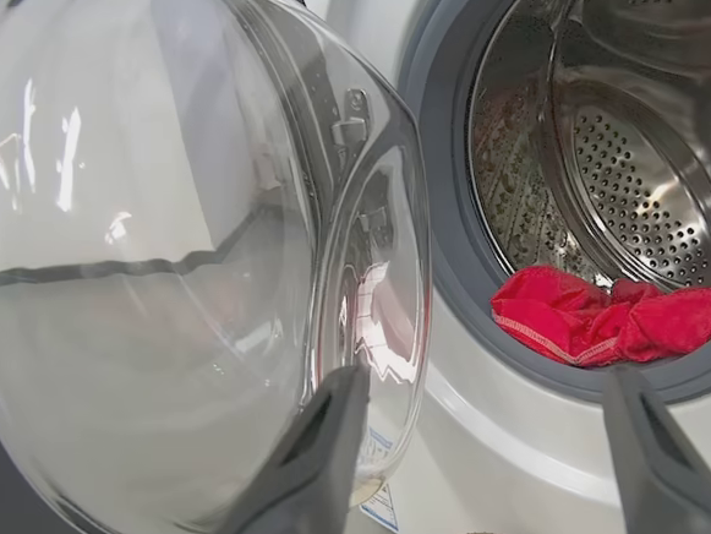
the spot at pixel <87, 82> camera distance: 10 inches
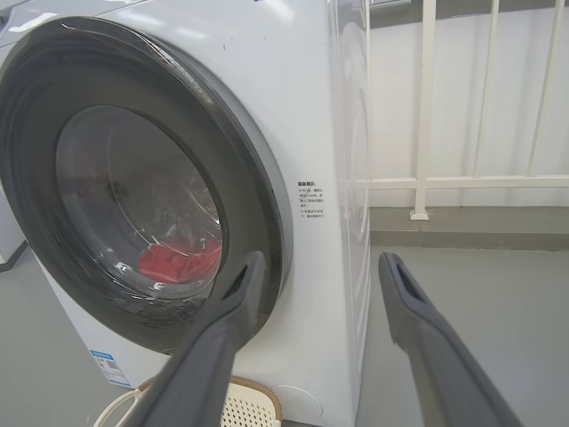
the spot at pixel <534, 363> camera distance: 23 inches
